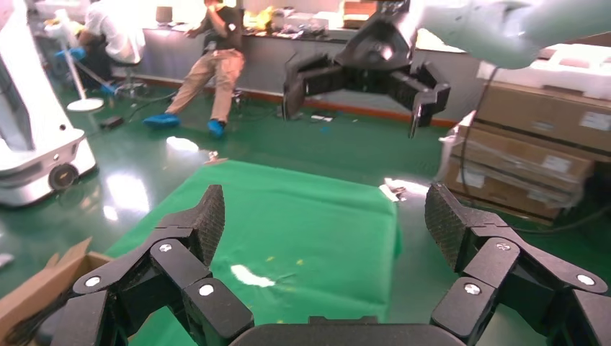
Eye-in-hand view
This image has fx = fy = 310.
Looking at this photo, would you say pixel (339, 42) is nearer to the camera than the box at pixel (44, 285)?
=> No
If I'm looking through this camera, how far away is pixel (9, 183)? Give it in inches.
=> Approximately 68.3 inches
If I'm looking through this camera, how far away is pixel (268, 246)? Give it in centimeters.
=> Approximately 68.3 centimeters
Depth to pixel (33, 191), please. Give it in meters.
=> Approximately 1.878 meters
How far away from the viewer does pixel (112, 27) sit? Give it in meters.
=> Approximately 3.121 meters
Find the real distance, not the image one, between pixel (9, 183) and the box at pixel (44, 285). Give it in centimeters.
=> Approximately 166.0 centimeters
